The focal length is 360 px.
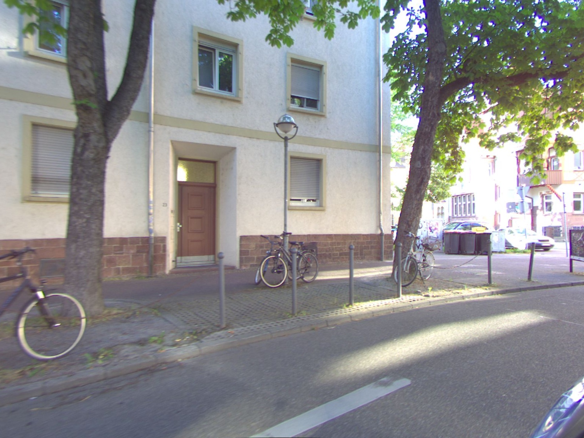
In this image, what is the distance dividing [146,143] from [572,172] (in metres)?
38.9

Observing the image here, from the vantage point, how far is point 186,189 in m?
10.4

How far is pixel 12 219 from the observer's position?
7.40 metres

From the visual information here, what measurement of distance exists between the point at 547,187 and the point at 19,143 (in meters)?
42.1

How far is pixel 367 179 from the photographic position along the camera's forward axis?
41.8 ft

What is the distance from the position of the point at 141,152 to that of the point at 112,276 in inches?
118

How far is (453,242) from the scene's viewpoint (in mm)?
16972

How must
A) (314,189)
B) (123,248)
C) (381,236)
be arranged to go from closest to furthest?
(123,248) < (314,189) < (381,236)

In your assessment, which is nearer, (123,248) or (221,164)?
(123,248)

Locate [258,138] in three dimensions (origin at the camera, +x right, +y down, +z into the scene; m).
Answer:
(-1.00, -2.34, 10.85)

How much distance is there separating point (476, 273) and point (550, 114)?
17.3ft

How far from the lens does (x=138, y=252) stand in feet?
29.1

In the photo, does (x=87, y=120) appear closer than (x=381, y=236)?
Yes

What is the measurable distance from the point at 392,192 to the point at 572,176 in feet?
101

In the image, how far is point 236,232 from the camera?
10465 millimetres

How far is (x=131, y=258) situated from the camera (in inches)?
345

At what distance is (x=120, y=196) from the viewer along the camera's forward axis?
28.5 ft

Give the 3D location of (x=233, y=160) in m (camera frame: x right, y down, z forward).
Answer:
(-1.73, -1.65, 10.53)

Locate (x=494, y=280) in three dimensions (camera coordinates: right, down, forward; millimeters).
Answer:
(4819, 1416, 8766)

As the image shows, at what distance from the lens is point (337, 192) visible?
1223 cm

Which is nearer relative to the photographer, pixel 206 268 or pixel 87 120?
pixel 87 120

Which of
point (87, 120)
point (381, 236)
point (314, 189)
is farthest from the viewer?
point (381, 236)

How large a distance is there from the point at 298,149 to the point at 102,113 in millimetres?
6916
